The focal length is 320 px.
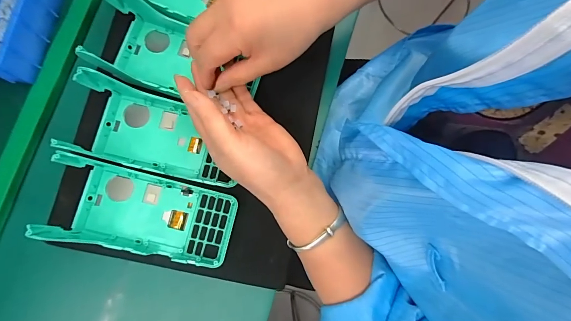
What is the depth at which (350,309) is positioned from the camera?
0.900ft

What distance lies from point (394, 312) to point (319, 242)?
0.085 m

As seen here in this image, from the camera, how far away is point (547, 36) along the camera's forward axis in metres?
0.136

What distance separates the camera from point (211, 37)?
26.0 cm

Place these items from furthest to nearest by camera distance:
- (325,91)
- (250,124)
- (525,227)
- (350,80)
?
(350,80) > (325,91) > (250,124) > (525,227)

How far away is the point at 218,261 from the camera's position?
31.9 centimetres

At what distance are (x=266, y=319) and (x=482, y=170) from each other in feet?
1.460

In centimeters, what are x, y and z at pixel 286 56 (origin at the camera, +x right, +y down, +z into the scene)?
(0.1, -8.9, 27.4)

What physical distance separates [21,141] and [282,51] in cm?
29.8

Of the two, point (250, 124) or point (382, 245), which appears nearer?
point (382, 245)

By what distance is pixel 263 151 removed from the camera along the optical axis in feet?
0.860

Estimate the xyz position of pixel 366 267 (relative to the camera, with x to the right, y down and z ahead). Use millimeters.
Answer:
(70, 94, 280)

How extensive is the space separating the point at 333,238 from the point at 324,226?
0.043ft

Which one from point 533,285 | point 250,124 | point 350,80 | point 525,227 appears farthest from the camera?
point 350,80

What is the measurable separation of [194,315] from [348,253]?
0.328 m

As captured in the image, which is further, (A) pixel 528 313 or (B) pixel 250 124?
(B) pixel 250 124

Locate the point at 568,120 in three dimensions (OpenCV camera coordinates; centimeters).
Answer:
(16.4, -2.3, 18.6)

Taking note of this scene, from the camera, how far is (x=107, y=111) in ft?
1.117

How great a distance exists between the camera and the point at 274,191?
264 mm

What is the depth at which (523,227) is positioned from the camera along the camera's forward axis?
0.154 m

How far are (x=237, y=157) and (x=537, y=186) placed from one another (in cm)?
18.8

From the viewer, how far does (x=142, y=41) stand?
354 mm

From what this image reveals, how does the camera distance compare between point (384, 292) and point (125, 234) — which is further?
point (125, 234)
